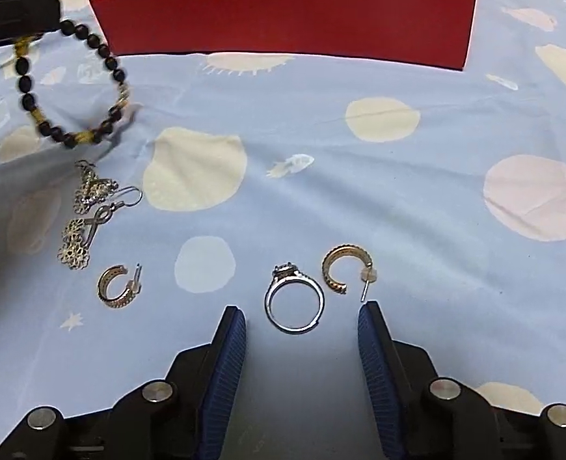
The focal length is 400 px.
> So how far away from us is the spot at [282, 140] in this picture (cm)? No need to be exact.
~17cm
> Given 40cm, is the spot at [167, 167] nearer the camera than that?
Yes
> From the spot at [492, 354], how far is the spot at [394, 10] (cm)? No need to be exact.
~16cm
